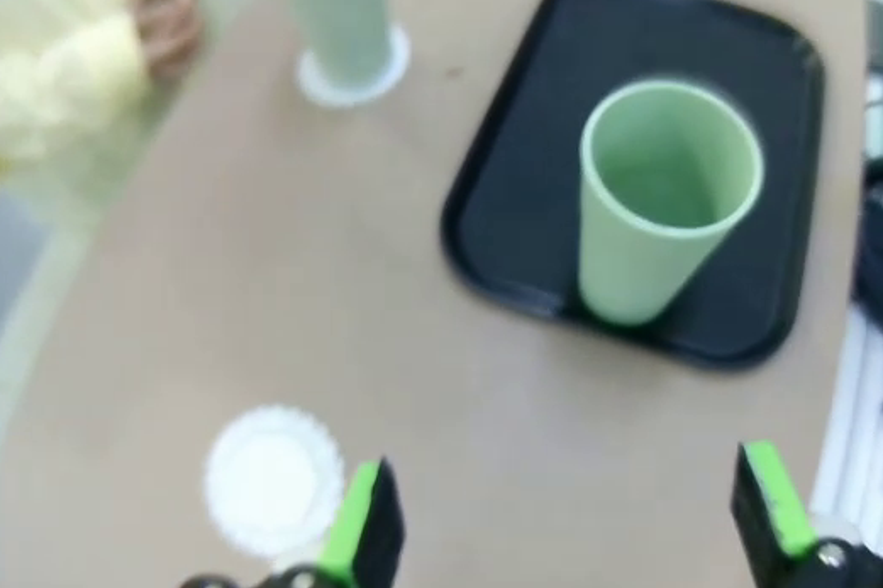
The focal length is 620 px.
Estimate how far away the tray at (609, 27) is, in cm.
48.1
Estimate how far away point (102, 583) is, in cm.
33.4
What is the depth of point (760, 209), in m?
0.448
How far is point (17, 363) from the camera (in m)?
1.283
